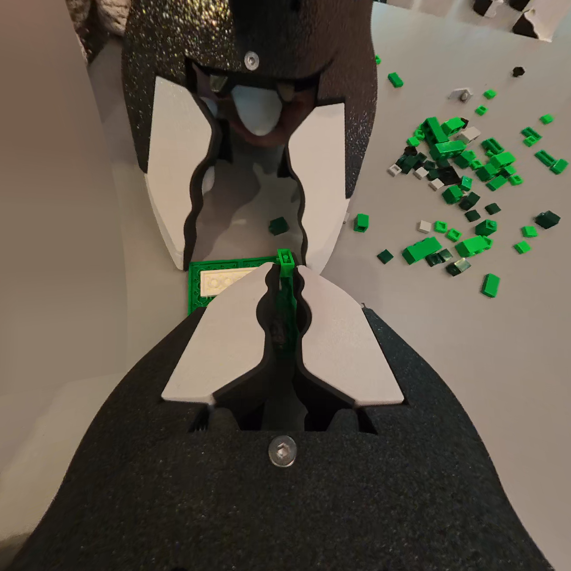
Measured from the camera, pixel 381,233 is 17.5 cm away.
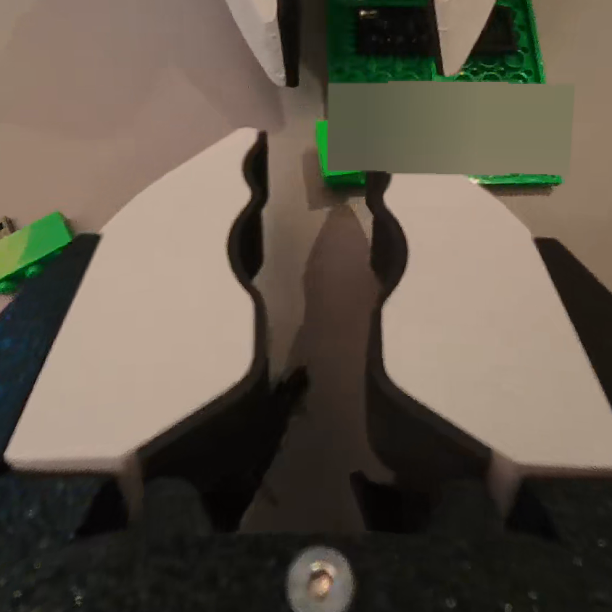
Measured from the camera, pixel 397,290 is 8.5 cm away.
